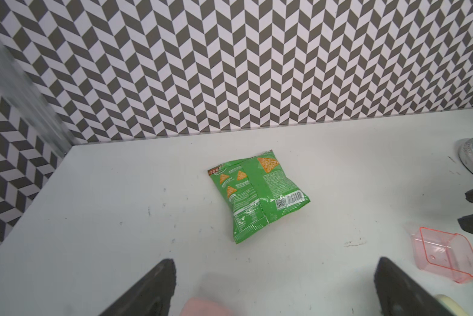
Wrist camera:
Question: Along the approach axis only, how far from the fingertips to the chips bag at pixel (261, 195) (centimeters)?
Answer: 19.0 cm

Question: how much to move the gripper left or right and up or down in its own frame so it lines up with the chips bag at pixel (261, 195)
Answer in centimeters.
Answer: 0.2 cm left, 12.1 cm down

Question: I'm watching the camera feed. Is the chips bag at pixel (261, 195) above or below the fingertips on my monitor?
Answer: above

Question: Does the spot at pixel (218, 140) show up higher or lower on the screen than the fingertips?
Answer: higher

